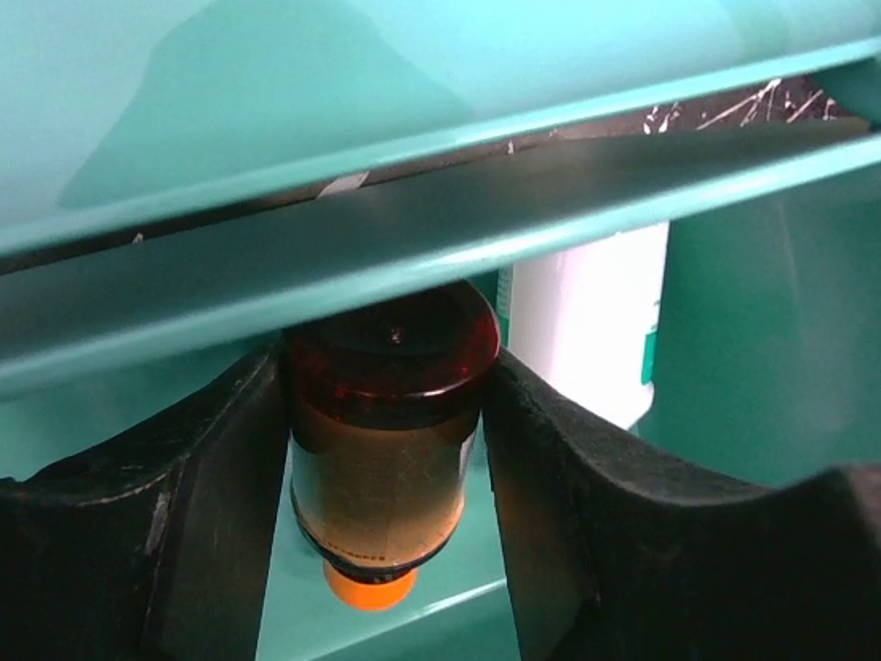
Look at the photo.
the orange cap distance to camera - 6.2 inches
end effector to the white bottle axial - 0.5 inches
the white bottle side relative to gripper (left/right) - right
